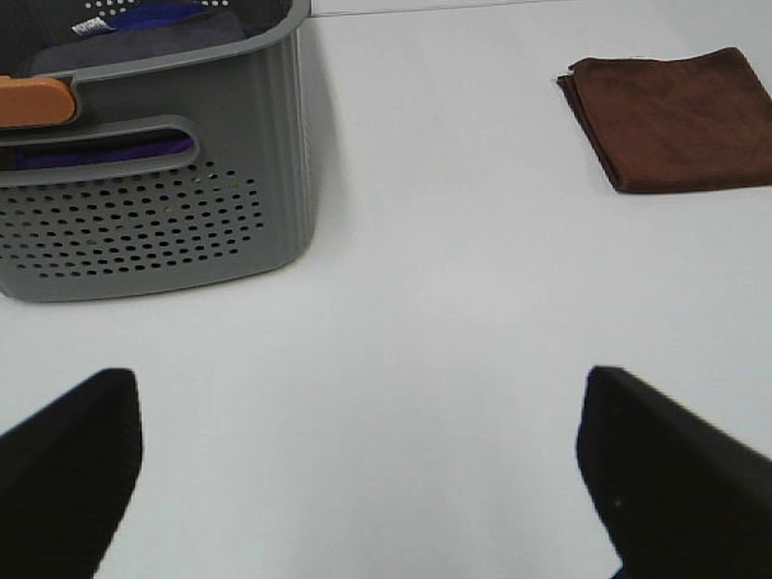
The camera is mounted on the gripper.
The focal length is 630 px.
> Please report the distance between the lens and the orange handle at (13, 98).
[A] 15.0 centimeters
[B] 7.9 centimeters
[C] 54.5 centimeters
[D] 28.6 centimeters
[D] 28.6 centimeters
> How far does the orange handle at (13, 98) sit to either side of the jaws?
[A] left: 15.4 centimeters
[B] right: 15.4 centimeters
[A] left: 15.4 centimeters
